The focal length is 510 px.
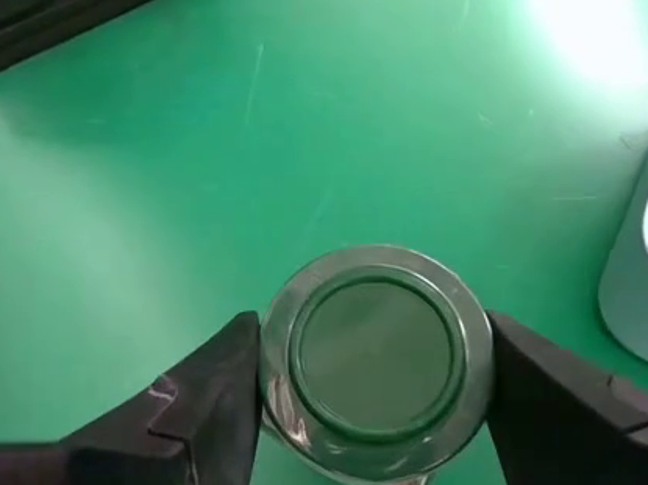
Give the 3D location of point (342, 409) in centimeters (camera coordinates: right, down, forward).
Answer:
(0.3, 2.9, 8.9)

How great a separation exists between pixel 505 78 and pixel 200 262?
0.590 ft

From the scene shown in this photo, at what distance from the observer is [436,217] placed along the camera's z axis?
22.7cm

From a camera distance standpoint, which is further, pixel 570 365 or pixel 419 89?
pixel 419 89

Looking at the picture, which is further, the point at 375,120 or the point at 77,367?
the point at 375,120

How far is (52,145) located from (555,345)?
0.25m

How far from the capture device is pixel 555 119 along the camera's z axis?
0.25 metres

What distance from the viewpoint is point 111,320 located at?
21.0cm

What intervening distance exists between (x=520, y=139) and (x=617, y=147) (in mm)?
46

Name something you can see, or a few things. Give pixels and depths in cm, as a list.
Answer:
- green jar [378, 364]: 9.1 cm

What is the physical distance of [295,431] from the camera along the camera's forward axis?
8.9cm

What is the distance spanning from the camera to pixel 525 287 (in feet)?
0.69

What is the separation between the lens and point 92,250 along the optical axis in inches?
8.91

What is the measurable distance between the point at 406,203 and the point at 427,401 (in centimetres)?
15.1

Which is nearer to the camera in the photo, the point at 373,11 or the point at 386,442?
the point at 386,442

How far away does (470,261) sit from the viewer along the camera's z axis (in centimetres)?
21.6

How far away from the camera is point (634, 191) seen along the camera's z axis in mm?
222

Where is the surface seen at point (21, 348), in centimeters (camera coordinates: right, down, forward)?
(-12.3, 4.3, 20.6)
